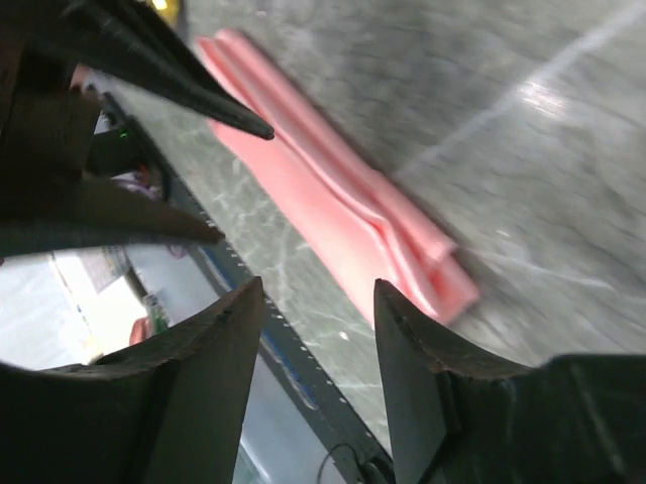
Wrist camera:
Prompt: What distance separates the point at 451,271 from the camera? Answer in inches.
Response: roughly 7.8 in

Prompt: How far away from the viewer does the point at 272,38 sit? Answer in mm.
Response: roughly 255 mm

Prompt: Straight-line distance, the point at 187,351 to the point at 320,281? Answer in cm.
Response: roughly 24.5 cm

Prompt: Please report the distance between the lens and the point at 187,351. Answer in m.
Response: roughly 0.081 m

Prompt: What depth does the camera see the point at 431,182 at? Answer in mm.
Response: roughly 202 mm

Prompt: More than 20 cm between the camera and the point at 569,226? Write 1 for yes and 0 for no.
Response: 0

